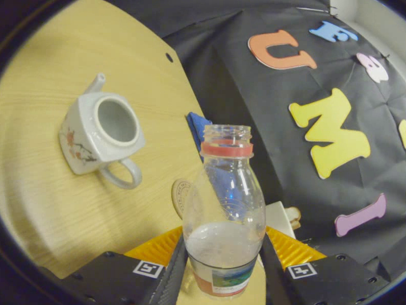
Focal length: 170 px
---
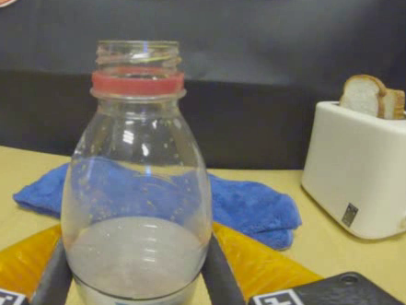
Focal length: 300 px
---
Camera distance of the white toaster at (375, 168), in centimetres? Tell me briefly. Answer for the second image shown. Close to 31.0 cm.
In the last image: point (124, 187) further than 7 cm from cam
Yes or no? yes
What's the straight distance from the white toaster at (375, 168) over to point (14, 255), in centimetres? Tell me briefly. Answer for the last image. ~35.1 cm
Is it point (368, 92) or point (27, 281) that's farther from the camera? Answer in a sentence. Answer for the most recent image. Point (368, 92) is farther.
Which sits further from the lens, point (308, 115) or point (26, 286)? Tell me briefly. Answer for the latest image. Looks like point (308, 115).
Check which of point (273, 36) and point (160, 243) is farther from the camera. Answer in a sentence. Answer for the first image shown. Point (273, 36) is further.
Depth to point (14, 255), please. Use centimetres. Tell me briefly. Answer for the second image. Close to 9.5 cm.
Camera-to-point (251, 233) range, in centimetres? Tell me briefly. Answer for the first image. Depth: 8.9 cm.
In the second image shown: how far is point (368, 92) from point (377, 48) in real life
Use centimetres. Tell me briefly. Looks like 13.9 cm.
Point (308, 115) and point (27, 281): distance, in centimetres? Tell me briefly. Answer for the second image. Estimated: 50.2 cm.
